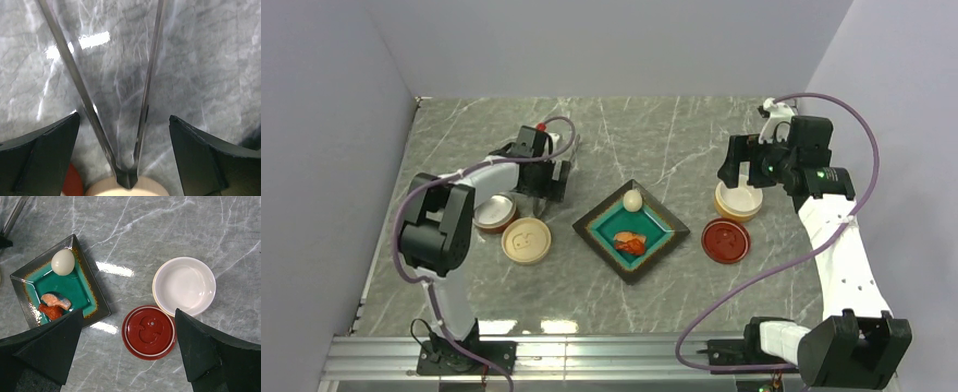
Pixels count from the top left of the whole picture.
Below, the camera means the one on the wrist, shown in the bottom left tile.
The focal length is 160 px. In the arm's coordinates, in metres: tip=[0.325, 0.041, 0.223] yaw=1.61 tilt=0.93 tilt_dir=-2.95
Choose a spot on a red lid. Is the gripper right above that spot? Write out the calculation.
Red lid: pixel (149, 331)
Spot straight below the gripper: (150, 305)
Gap right in the picture ≈ -0.002 m
Gap up in the picture ≈ -0.058 m
Picture right, in the arm's axes = (cos(yaw), sin(yaw)) = (cos(1.61), sin(1.61)) = (-0.039, 0.999)
Picture up, in the arm's axes = (-sin(yaw), cos(yaw)) = (-0.999, -0.039)
Move = gap right × picture right + gap up × picture up = -0.002 × (-0.039, 0.999) + (-0.058) × (-0.999, -0.039) = (0.058, 0.000) m
New position = tip + move = (0.325, 0.041) + (0.058, 0.000) = (0.383, 0.041) m
Length of the move = √(0.058² + 0.000²) = 0.058 m
Lined up (within 0.02 m)? 0.058 ≥ 0.02, so no
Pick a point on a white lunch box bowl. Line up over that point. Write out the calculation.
White lunch box bowl: pixel (184, 285)
Spot straight below the gripper: (150, 305)
Gap right in the picture ≈ 0.070 m
Gap up in the picture ≈ 0.041 m
Picture right, in the arm's axes = (cos(yaw), sin(yaw)) = (cos(1.61), sin(1.61)) = (-0.039, 0.999)
Picture up, in the arm's axes = (-sin(yaw), cos(yaw)) = (-0.999, -0.039)
Move = gap right × picture right + gap up × picture up = 0.070 × (-0.039, 0.999) + 0.041 × (-0.999, -0.039) = (-0.044, 0.068) m
New position = tip + move = (0.325, 0.041) + (-0.044, 0.068) = (0.281, 0.109) m
Length of the move = √((-0.044)² + 0.068²) = 0.081 m
Lined up already (within 0.02 m)? 0.081 ≥ 0.02, so no
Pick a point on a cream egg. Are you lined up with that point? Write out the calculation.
Cream egg: pixel (63, 261)
Spot straight below the gripper: (150, 305)
Gap right in the picture ≈ -0.184 m
Gap up in the picture ≈ 0.093 m
Picture right, in the arm's axes = (cos(yaw), sin(yaw)) = (cos(1.61), sin(1.61)) = (-0.039, 0.999)
Picture up, in the arm's axes = (-sin(yaw), cos(yaw)) = (-0.999, -0.039)
Move = gap right × picture right + gap up × picture up = -0.184 × (-0.039, 0.999) + 0.093 × (-0.999, -0.039) = (-0.086, -0.187) m
New position = tip + move = (0.325, 0.041) + (-0.086, -0.187) = (0.239, -0.146) m
Length of the move = √((-0.086)² + (-0.187)²) = 0.206 m
Lined up (within 0.02 m)? 0.206 ≥ 0.02, so no
